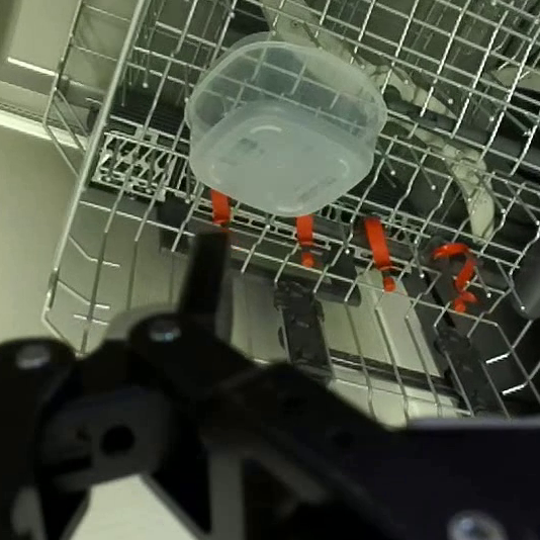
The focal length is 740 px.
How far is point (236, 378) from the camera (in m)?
0.10
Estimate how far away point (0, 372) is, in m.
0.10
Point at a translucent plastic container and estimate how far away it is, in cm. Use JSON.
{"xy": [286, 112], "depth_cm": 59.7}
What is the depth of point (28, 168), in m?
1.07
